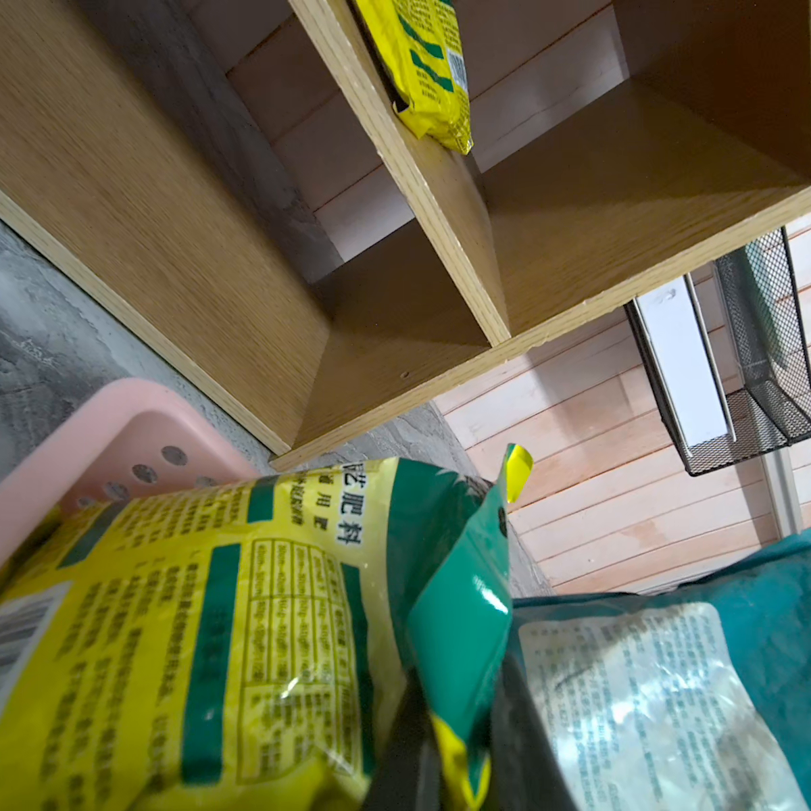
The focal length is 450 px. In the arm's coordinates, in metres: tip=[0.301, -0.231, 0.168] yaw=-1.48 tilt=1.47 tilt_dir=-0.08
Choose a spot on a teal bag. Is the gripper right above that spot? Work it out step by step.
Teal bag: at (757, 688)
Going straight down, the gripper lands at: (66, 780)
Error right in the picture: about 0.109 m
Error up in the picture: about 0.025 m
Picture right, in the arm's axes = (cos(yaw), sin(yaw)) = (cos(-1.48), sin(-1.48)) = (0.091, -0.996)
Picture up, in the arm's axes = (-sin(yaw), cos(yaw)) = (0.996, 0.091)
Move = error right * picture right + error up * picture up = 0.109 * (0.091, -0.996) + 0.025 * (0.996, 0.091) = (0.035, -0.106) m
New position = tip + move = (0.301, -0.231) + (0.035, -0.106) = (0.336, -0.337) m
Distance to move = sqrt(0.035^2 + (-0.106)^2) = 0.112 m
Lined up (within 0.02 m)? 0.112 >= 0.02, so no
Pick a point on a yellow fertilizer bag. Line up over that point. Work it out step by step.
Yellow fertilizer bag: at (194, 651)
Going straight down, the gripper lands at: (66, 780)
Error right in the picture: about -0.036 m, after correcting for the viewing angle (in raw pixels, the point is right of the landing spot)
Error up in the picture: about -0.003 m
Picture right, in the arm's axes = (cos(yaw), sin(yaw)) = (cos(-1.48), sin(-1.48)) = (0.091, -0.996)
Picture up, in the arm's axes = (-sin(yaw), cos(yaw)) = (0.996, 0.091)
Move = error right * picture right + error up * picture up = -0.036 * (0.091, -0.996) + (-0.003) * (0.996, 0.091) = (-0.006, 0.036) m
New position = tip + move = (0.301, -0.231) + (-0.006, 0.036) = (0.295, -0.195) m
Distance to move = sqrt((-0.006)^2 + 0.036^2) = 0.036 m
Lined up to begin with (within 0.02 m)? 0.036 >= 0.02, so no
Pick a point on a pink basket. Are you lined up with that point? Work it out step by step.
Pink basket: at (135, 443)
Going straight down, the gripper lands at: (66, 780)
Error right in the picture: about -0.053 m, after correcting for the viewing angle (in raw pixels, the point is right of the landing spot)
Error up in the picture: about 0.067 m
Picture right, in the arm's axes = (cos(yaw), sin(yaw)) = (cos(-1.48), sin(-1.48)) = (0.091, -0.996)
Picture up, in the arm's axes = (-sin(yaw), cos(yaw)) = (0.996, 0.091)
Move = error right * picture right + error up * picture up = -0.053 * (0.091, -0.996) + 0.067 * (0.996, 0.091) = (0.062, 0.059) m
New position = tip + move = (0.301, -0.231) + (0.062, 0.059) = (0.363, -0.172) m
Distance to move = sqrt(0.062^2 + 0.059^2) = 0.086 m
Lined up (within 0.02 m)? 0.086 >= 0.02, so no
